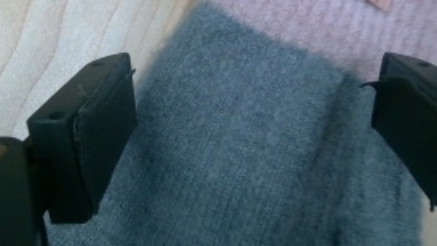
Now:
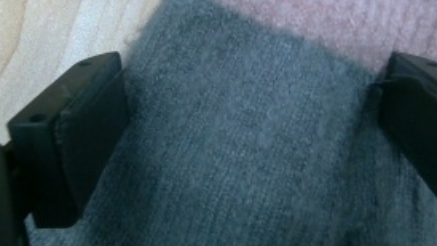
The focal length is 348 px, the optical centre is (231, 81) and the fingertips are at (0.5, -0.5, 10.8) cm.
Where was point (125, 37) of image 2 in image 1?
[150, 48]
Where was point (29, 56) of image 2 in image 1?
[65, 63]
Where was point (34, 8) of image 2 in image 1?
[70, 21]
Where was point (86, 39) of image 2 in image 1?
[116, 49]
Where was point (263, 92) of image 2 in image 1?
[271, 97]
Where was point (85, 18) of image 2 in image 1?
[115, 31]
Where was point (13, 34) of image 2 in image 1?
[51, 43]
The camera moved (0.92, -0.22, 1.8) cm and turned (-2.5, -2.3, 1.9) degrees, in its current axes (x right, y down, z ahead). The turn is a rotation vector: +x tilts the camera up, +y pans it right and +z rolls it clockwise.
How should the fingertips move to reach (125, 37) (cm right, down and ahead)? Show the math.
In image 1: (150, 48)
Lens distortion: small
Corrected for the turn = (150, 48) rotated by (2.5, 2.3, -1.9) degrees = (163, 35)
Shift in x = 163 - 125 = 38 px
Pixels from centre = 163 - 231 = -68 px
Depth = (focal length · move right - pixels from centre · move ahead) / shift = (348 · 0.92 - (-68) · 1.8) / 38 = (320.16 - (-122.4)) / 38 = 442.56 / 38 = 11.6 cm
Right of the camera = (x - centre x) · depth / focal length = (125 - 231) · 11.6 / 348 = -3.5 cm
Down from the camera = (y - centre y) · depth / focal length = (37 - 81) · 11.6 / 348 = -1.5 cm
Offset = (right, down, depth) - fingertips = (-3.5, -1.5, 11.6) - (0.5, -0.5, 10.8) = (-4.0, -1.0, 0.8) cm
Between the fingers? maybe
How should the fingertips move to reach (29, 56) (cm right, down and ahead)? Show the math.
In image 1: (65, 63)
Lens distortion: small
Corrected for the turn = (65, 63) rotated by (2.5, 2.3, -1.9) degrees = (81, 53)
Shift in x = 81 - 29 = 52 px
Pixels from centre = 81 - 231 = -150 px
Depth = (focal length · move right - pixels from centre · move ahead) / shift = (348 · 0.92 - (-150) · 1.8) / 52 = (320.16 - (-270)) / 52 = 590.16 / 52 = 11.3 cm
Right of the camera = (x - centre x) · depth / focal length = (29 - 231) · 11.3 / 348 = -6.6 cm
Down from the camera = (y - centre y) · depth / focal length = (56 - 81) · 11.3 / 348 = -0.8 cm
Offset = (right, down, depth) - fingertips = (-6.6, -0.8, 11.3) - (0.5, -0.5, 10.8) = (-7.1, -0.3, 0.5) cm
Between the fingers? no
